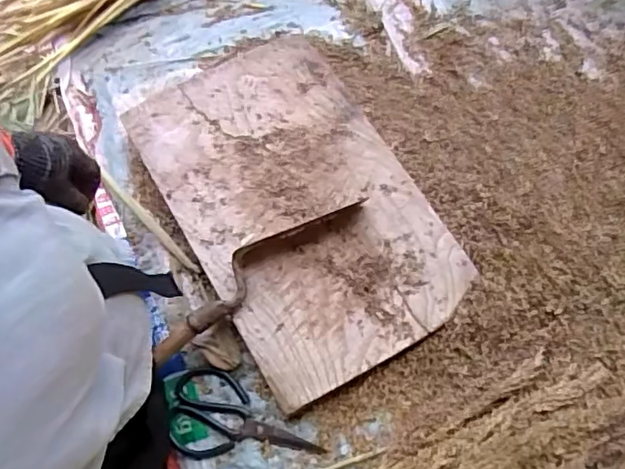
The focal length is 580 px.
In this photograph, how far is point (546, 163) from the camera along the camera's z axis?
82.6cm

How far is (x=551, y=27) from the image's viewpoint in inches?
36.57

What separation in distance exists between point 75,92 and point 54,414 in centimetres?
74.0

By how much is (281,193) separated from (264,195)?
23mm

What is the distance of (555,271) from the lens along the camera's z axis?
757mm

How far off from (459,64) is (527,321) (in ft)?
1.352

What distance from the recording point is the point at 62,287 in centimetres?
31.4

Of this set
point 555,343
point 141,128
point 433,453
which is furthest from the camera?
point 141,128

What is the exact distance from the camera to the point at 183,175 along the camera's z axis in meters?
0.803

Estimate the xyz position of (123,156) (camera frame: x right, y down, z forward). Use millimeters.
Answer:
(-280, -115, 865)

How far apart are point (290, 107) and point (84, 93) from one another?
339 millimetres

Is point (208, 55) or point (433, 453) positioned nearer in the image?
point (433, 453)

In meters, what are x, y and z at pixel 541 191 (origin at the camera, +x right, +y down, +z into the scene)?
(0.313, -0.060, 0.799)

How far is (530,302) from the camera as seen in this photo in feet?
2.434

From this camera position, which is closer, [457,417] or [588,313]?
[457,417]

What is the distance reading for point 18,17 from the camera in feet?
3.095

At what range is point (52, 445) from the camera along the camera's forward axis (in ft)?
0.944

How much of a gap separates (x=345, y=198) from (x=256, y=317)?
199 mm

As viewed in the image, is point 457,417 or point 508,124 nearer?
point 457,417

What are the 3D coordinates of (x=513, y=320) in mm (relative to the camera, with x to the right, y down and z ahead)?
(254, 108, 736)

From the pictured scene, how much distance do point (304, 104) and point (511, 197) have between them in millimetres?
317

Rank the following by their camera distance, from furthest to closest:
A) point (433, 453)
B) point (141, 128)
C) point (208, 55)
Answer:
point (208, 55), point (141, 128), point (433, 453)

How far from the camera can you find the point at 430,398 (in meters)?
0.729
